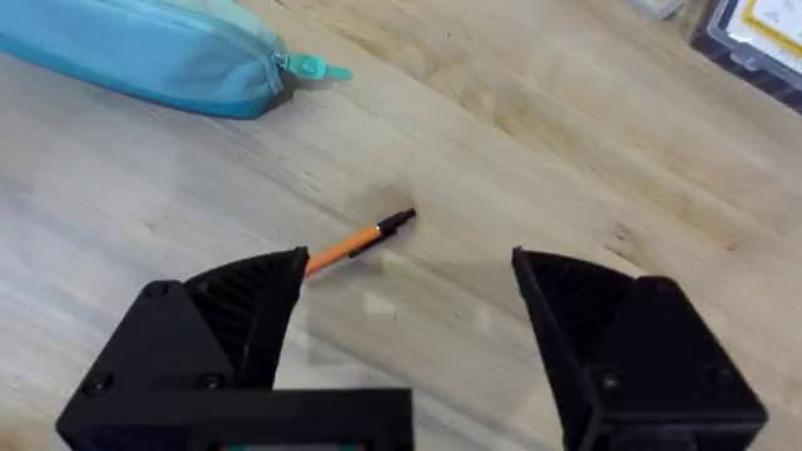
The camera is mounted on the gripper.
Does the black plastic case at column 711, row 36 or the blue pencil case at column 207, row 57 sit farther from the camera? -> the black plastic case
